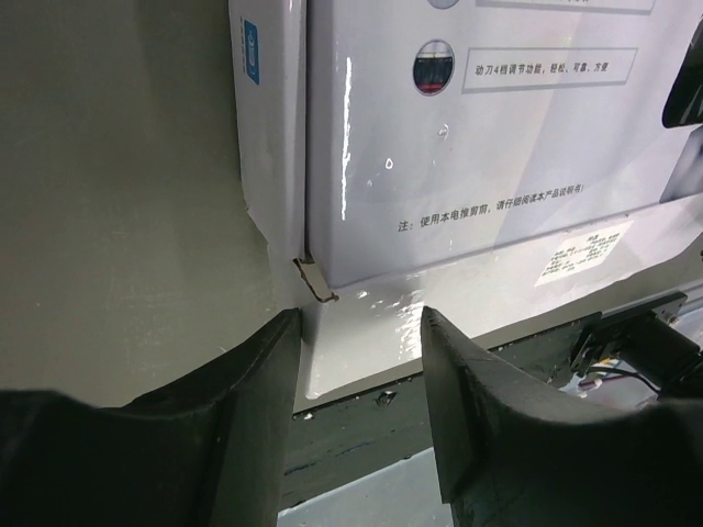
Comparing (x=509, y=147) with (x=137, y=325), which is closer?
(x=509, y=147)

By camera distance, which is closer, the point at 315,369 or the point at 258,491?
the point at 258,491

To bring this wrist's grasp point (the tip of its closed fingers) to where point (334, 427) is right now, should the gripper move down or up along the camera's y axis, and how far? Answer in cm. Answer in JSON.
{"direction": "down", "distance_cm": 10.3}

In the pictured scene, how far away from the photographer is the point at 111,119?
5.57 inches

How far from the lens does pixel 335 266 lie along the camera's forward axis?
0.420 feet

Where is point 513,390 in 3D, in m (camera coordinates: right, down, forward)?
(0.028, 0.023, 0.077)

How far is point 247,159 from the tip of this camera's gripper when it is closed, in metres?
0.070

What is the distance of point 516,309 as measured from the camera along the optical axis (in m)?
0.197

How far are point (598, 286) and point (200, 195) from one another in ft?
0.667

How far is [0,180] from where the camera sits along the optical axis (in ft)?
0.449

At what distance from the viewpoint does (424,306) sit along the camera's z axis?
0.144 metres

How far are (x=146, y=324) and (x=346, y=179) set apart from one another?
0.132 meters

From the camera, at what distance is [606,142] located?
15.8 centimetres

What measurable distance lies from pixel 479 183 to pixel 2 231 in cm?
16.1

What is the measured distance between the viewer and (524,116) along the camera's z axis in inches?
5.18

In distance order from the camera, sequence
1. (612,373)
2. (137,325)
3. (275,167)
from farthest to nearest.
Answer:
(612,373), (137,325), (275,167)

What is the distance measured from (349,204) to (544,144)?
73 mm

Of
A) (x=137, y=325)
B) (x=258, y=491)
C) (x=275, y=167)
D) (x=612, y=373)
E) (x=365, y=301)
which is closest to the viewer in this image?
(x=258, y=491)

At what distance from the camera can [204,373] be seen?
0.290ft

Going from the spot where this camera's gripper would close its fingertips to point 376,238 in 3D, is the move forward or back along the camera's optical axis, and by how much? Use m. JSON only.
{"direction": "back", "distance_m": 0.020}

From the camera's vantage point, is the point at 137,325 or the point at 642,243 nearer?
the point at 137,325

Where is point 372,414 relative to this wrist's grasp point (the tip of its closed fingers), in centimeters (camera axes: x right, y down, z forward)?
(1.1, 9.8, 18.6)

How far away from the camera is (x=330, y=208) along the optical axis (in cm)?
11.7

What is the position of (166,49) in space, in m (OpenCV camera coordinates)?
(-0.062, -0.069, 0.138)

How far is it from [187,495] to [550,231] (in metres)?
0.158

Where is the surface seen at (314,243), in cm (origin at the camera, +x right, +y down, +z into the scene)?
(-1.3, -0.6, 12.9)

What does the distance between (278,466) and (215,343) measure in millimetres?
123
